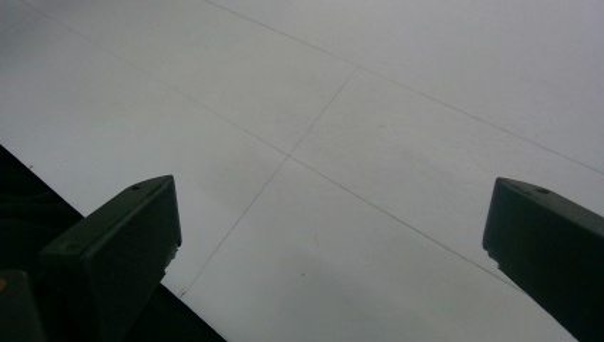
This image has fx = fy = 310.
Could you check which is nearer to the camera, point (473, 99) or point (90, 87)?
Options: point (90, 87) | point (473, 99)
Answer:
point (473, 99)
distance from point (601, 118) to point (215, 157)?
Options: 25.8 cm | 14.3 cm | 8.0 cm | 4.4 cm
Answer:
25.8 cm
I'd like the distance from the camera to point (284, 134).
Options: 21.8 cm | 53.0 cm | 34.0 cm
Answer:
21.8 cm
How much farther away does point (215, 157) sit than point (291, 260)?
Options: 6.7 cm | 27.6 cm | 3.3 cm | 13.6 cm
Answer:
3.3 cm
